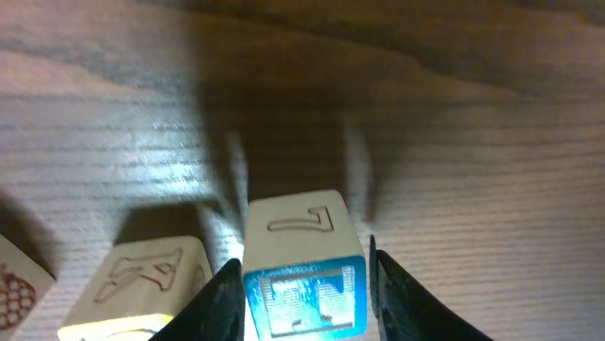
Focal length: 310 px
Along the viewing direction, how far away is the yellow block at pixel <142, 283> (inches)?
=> Approx. 3.3 inches
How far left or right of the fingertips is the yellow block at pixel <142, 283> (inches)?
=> Left 1.7 inches
